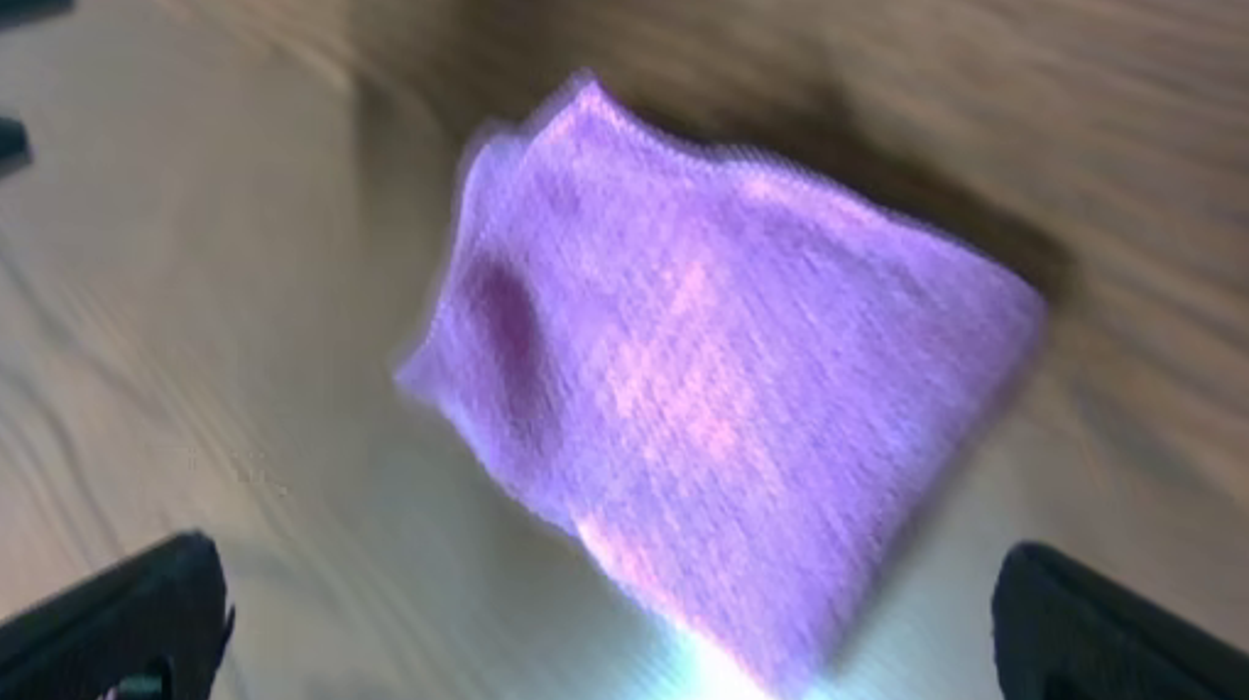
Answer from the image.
How far from the camera would you say the cloth at (718,356) is (centimetres)? Digits only.
20.0
Check whether the width of the cloth at (718,356) is under 30 centimeters. Write 1 for yes and 0 for no.
1
